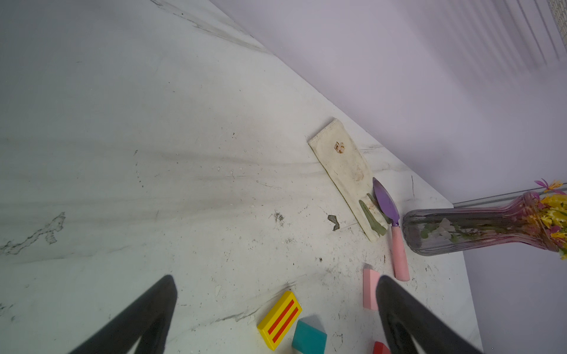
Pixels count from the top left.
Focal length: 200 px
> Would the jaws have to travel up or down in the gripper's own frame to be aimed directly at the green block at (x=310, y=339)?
down
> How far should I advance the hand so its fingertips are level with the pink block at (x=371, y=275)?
about 18.5 centimetres
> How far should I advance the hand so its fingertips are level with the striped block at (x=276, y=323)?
about 8.2 centimetres
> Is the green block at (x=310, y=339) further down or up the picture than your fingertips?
down
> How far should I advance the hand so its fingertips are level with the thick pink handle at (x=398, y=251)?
about 24.0 centimetres
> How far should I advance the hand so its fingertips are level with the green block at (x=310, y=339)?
about 8.2 centimetres
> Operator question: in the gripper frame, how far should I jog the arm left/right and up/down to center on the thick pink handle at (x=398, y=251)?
25.5 centimetres right, then 23.3 centimetres down
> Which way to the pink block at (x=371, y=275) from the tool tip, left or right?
right
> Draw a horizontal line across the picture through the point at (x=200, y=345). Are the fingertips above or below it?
above
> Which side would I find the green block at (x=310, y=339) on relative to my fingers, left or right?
right
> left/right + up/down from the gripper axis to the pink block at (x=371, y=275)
17.2 centimetres right, then 23.1 centimetres down
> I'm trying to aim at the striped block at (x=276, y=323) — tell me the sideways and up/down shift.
0.1 centimetres left, then 17.8 centimetres down
